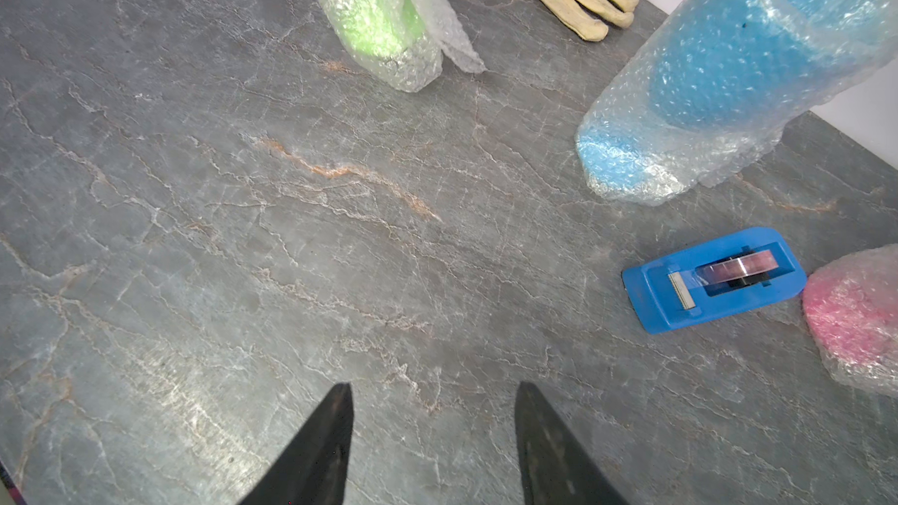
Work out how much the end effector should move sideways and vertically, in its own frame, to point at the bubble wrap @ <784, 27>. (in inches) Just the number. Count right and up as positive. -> (6.7, 3.7)
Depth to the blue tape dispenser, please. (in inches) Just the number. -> 9.8
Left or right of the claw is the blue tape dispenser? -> right
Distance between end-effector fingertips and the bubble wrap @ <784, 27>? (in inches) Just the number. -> 9.1
